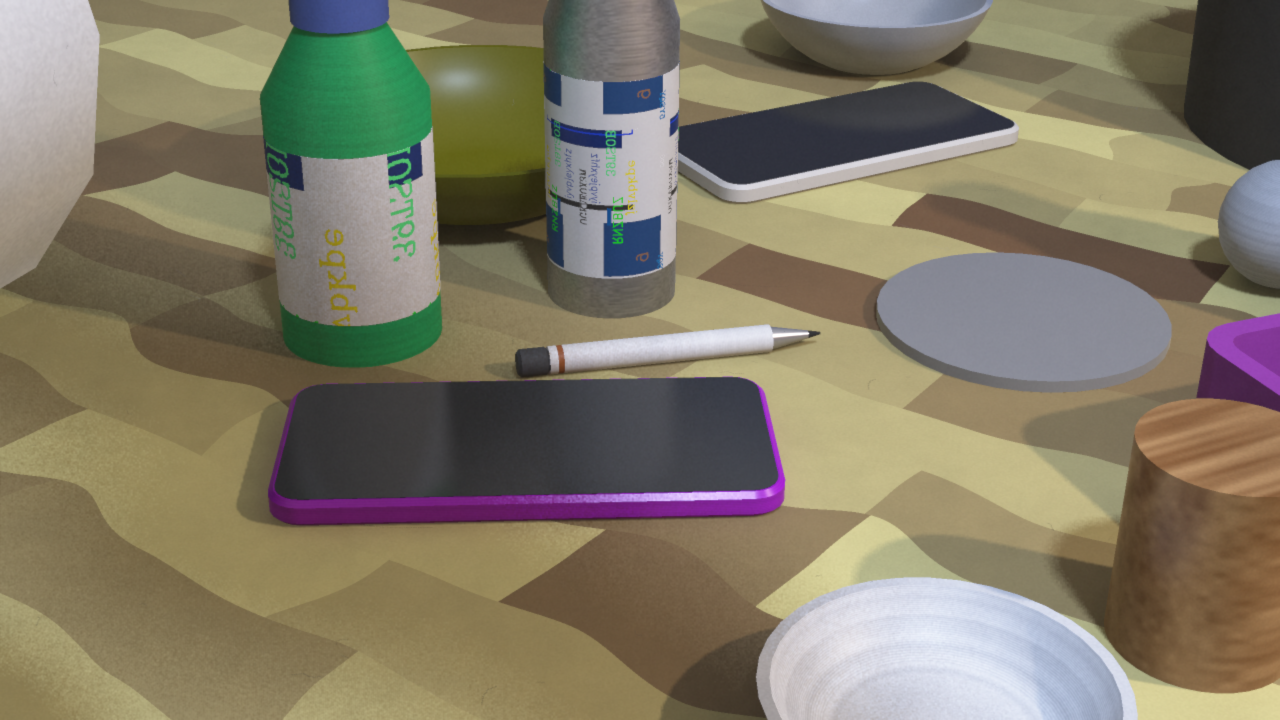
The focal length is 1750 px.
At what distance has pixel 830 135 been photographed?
727mm

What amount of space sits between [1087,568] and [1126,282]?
177 millimetres

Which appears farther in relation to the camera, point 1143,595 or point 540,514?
point 540,514

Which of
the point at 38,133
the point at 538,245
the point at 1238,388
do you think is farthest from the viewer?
the point at 538,245

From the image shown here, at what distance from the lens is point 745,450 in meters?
0.50

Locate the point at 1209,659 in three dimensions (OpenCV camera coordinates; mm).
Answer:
(135, 71, 414)

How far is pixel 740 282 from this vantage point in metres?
0.62

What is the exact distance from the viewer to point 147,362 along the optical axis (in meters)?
0.56

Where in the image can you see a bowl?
(876, 42)

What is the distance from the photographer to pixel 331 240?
21.23 inches

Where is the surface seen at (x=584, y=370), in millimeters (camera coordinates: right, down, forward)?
(-18, 3, 557)

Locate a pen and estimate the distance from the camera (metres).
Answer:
[655, 349], 0.558 metres

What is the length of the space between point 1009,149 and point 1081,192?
0.167 feet

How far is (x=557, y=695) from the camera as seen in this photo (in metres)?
0.41

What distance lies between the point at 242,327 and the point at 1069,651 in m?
0.30

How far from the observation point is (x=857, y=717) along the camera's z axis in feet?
1.32

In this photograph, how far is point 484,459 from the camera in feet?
1.62

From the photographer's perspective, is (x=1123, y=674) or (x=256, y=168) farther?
(x=256, y=168)

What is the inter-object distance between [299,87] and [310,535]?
139 millimetres
